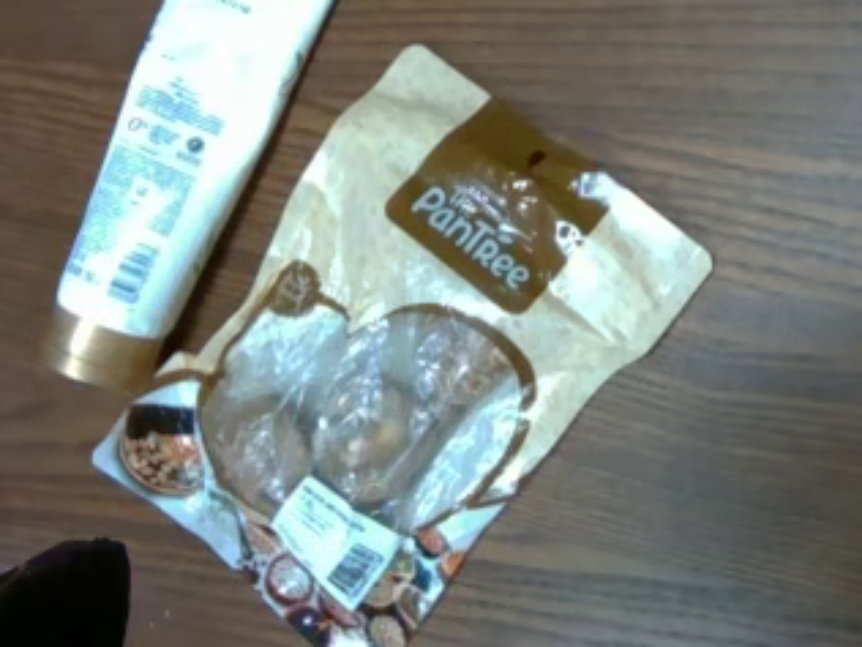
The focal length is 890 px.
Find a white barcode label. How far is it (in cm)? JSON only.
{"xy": [345, 544], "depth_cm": 36.5}
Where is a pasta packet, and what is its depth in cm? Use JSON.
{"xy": [473, 279], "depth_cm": 34.6}
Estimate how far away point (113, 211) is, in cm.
38.0
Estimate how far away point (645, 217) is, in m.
0.344
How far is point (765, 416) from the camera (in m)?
0.333
